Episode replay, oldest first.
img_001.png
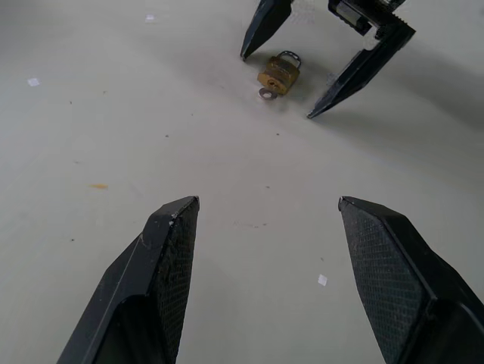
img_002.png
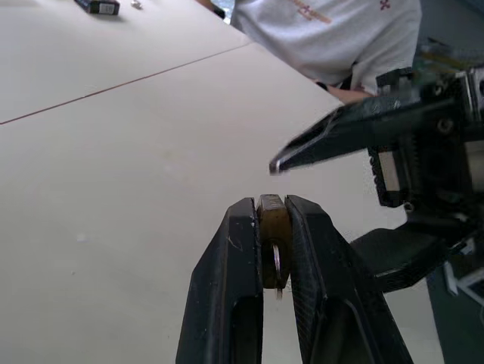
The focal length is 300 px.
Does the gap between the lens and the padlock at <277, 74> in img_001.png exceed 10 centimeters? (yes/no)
yes
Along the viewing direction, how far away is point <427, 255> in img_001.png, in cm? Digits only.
6.6
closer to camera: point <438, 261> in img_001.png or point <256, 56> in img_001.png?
point <438, 261> in img_001.png
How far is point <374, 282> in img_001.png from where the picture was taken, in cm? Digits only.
7.8
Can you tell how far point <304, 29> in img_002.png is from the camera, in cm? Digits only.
76.5
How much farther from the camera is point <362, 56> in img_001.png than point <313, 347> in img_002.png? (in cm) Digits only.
12.6
